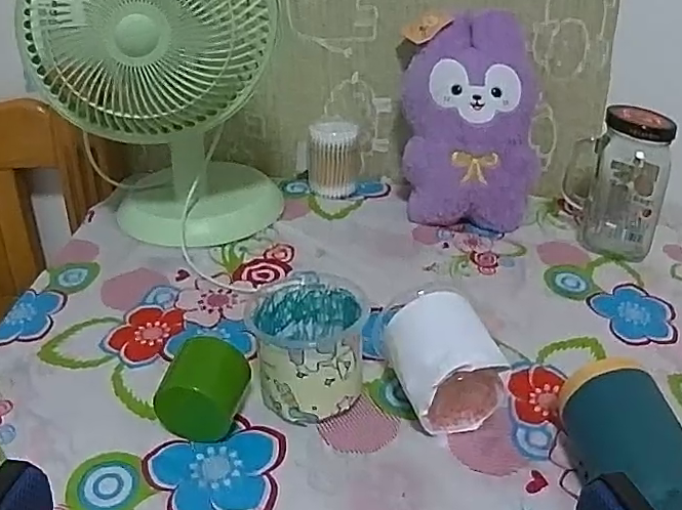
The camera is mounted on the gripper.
Operator: If you cropped inward from the left edge of this photo, which would be cut off first, the green desk fan or the purple plush toy?
Robot: the green desk fan
Operator: Would it be false to say the green desk fan is to the right of the purple plush toy from the camera's view?
Robot: yes
